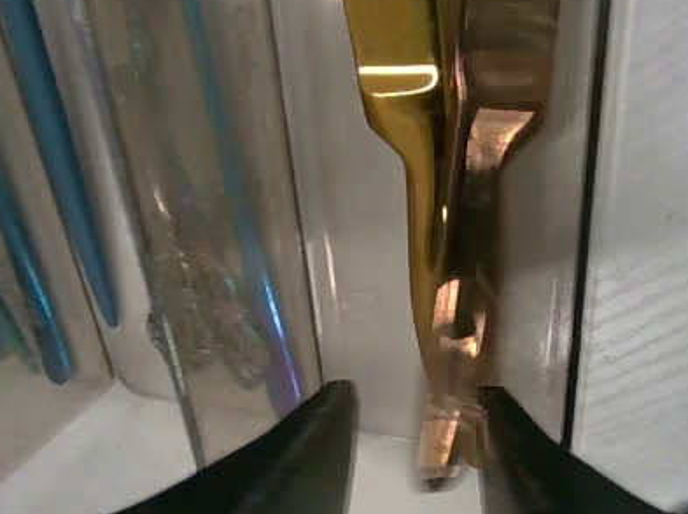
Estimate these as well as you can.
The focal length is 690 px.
How far do the fingertips need to slide left or right to match up with the gold knife at (387,28)? -> 0.5 centimeters left
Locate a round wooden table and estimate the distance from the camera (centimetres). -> I don't see any round wooden table in this image.
Find a copper knife and give the pixel. -> (491,152)
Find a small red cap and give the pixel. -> This photo doesn't show any small red cap.
